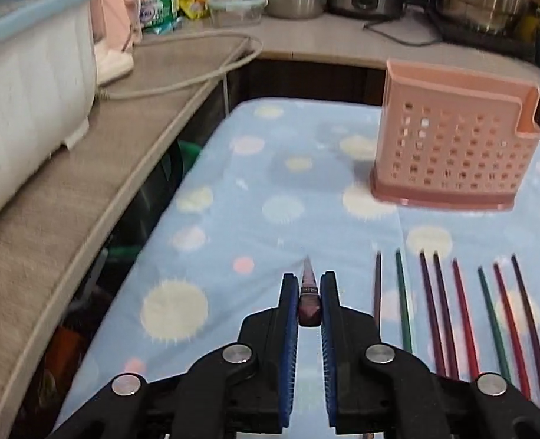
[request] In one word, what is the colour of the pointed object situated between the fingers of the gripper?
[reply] Maroon
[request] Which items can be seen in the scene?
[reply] The scene contains a perforated pinkish-orange basket, several slender red and green sticks, a light blue spotted table covering, a brown counter, a white container, a cable and a black gripper.
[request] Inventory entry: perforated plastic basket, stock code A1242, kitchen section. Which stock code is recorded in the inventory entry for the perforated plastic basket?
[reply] The recorded stock code is A1242.
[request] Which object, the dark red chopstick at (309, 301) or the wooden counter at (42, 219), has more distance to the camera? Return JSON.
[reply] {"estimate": "wooden counter"}
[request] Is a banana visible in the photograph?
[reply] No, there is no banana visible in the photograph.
